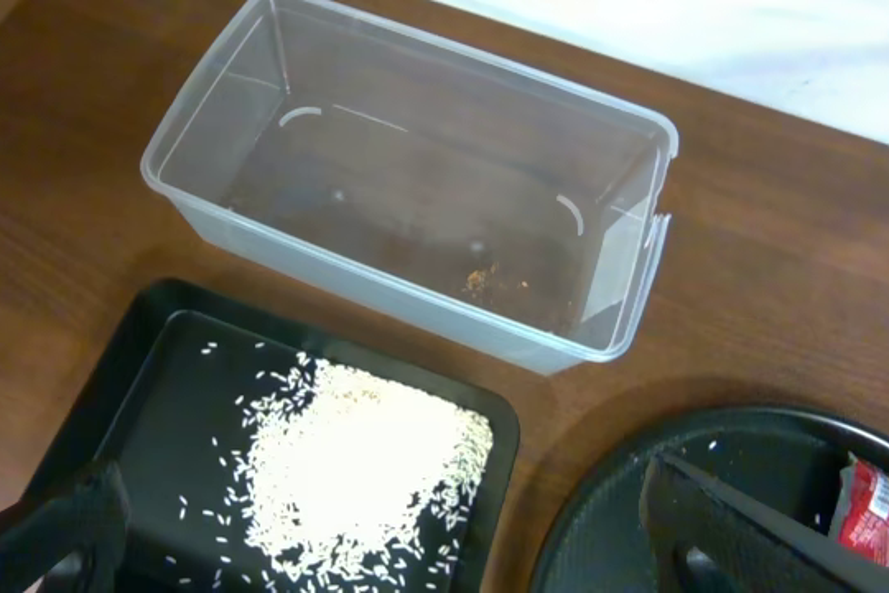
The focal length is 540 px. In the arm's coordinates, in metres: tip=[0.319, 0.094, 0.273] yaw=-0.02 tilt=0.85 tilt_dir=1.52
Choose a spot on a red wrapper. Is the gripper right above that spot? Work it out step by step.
Red wrapper: at (875, 504)
Going straight down, the gripper lands at: (369, 508)
Gap right in the image ~ 0.333 m
Gap up in the image ~ 0.005 m
Image right, in the arm's axes = (cos(yaw), sin(yaw)) = (cos(-0.02), sin(-0.02)) = (1.000, -0.020)
Image up, in the arm's axes = (-sin(yaw), cos(yaw)) = (0.020, 1.000)
Move = gap right * image right + gap up * image up = 0.333 * (1.000, -0.020) + 0.005 * (0.020, 1.000) = (0.333, -0.002) m
Target = tip + move = (0.319, 0.094) + (0.333, -0.002) = (0.652, 0.092) m
Length of the move = sqrt(0.333**2 + (-0.002)**2) = 0.333 m
Lined up (within 0.02 m)? 0.333 >= 0.02, so no
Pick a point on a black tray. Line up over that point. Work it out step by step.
Black tray: at (153, 406)
Going straight down, the gripper lands at: (369, 508)
Gap right in the image ~ -0.152 m
Gap up in the image ~ 0.064 m
Image right, in the arm's axes = (cos(yaw), sin(yaw)) = (cos(-0.02), sin(-0.02)) = (1.000, -0.020)
Image up, in the arm's axes = (-sin(yaw), cos(yaw)) = (0.020, 1.000)
Move = gap right * image right + gap up * image up = -0.152 * (1.000, -0.020) + 0.064 * (0.020, 1.000) = (-0.151, 0.067) m
Target = tip + move = (0.319, 0.094) + (-0.151, 0.067) = (0.168, 0.161) m
Length of the move = sqrt((-0.151)**2 + 0.067**2) = 0.165 m
Lined up before moving (within 0.02 m)? 0.165 >= 0.02, so no
